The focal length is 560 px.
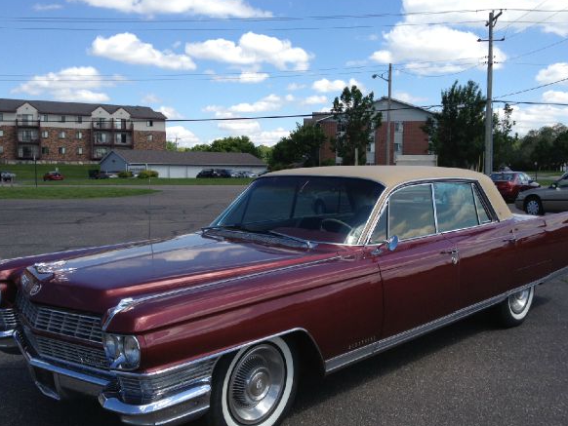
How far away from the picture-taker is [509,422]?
3.37 m

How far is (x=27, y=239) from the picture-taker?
37.8 feet

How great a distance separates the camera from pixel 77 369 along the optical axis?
2841mm

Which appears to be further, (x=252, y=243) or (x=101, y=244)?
(x=101, y=244)

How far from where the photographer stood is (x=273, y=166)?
78.5 metres

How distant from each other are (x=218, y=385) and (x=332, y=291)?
0.87 meters

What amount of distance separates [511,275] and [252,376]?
283cm

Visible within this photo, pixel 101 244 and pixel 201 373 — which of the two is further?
pixel 101 244

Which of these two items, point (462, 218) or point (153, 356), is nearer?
point (153, 356)

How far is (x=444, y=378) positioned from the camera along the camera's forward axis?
13.4ft

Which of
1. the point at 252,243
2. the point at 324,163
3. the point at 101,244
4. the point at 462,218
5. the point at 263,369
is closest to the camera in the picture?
the point at 263,369

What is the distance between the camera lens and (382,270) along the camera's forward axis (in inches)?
143

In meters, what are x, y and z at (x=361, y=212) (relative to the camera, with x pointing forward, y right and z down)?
(4.02, 0.56, -0.01)

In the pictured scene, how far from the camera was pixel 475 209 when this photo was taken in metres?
4.95

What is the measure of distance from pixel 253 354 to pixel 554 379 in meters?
2.41

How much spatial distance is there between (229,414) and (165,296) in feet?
2.44

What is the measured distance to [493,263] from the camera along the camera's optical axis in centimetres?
459

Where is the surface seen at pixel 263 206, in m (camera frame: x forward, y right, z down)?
(4.59, -0.16, -0.06)

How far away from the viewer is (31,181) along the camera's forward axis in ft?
200

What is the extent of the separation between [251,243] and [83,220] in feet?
42.9

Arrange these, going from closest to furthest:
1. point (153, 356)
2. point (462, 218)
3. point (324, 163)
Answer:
1. point (153, 356)
2. point (462, 218)
3. point (324, 163)

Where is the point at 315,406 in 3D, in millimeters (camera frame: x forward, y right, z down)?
(3615, 206, 1256)

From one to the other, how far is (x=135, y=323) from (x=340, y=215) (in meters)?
1.98
